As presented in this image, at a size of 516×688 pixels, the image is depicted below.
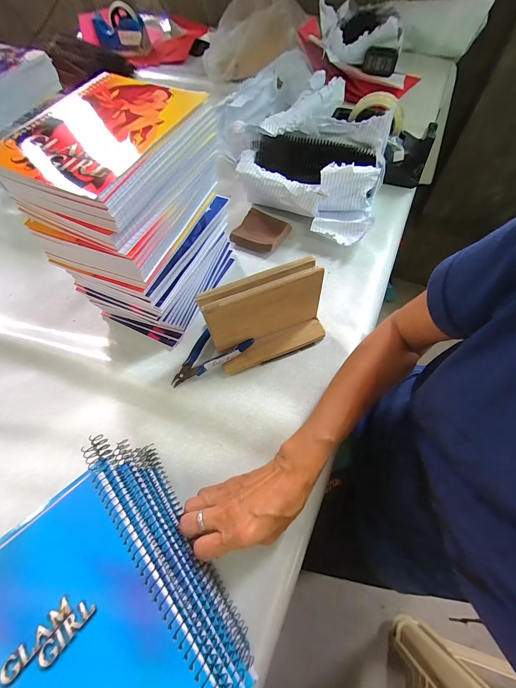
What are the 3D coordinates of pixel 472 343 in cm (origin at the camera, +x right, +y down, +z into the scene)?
(17.6, -0.1, 23.1)

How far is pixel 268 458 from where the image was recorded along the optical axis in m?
0.349

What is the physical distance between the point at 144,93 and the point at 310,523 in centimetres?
53.6

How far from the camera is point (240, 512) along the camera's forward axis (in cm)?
26.2

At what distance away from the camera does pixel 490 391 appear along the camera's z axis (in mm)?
208

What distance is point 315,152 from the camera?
0.560m

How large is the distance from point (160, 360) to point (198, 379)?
72 mm

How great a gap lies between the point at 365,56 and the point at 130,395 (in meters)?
1.136

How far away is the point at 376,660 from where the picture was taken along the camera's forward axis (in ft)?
2.845

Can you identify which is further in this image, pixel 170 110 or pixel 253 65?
pixel 253 65

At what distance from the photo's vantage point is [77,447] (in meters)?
0.363

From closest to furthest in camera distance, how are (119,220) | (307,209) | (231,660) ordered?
(231,660), (119,220), (307,209)

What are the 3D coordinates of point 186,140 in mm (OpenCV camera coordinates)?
(-79, -225, 312)

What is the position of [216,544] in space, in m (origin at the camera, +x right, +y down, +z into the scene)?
(-0.037, 0.181, 0.254)

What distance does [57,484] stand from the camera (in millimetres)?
342

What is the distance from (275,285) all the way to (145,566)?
0.940ft

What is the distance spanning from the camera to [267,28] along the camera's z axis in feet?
2.156

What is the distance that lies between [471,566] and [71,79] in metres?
1.400

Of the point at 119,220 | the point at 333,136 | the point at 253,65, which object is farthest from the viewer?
the point at 253,65

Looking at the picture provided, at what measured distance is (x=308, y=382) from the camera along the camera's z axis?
394 mm

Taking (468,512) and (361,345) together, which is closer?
(468,512)

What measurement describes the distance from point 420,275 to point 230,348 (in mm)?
1417
